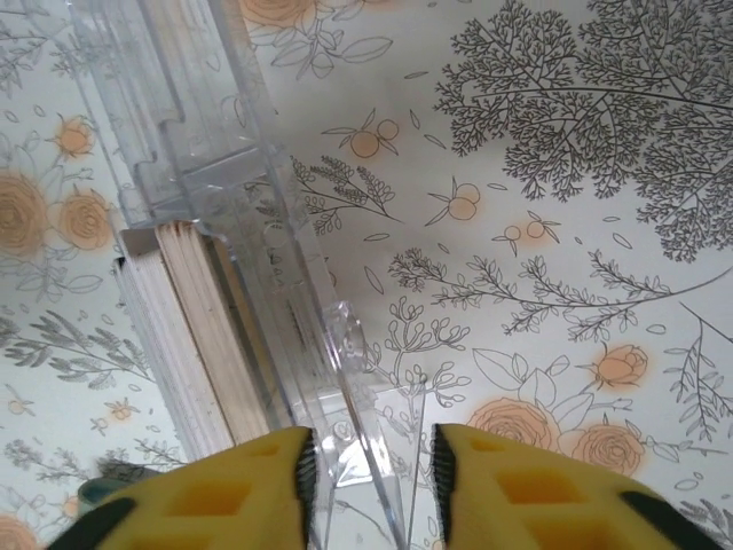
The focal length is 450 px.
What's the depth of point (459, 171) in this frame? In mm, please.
180 mm.
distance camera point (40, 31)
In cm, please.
19.9 cm.
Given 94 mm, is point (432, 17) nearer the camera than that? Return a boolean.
False
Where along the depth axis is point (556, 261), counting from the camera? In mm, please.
181 mm.
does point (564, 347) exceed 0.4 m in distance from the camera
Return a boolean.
False
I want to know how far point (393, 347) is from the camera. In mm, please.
199 mm.
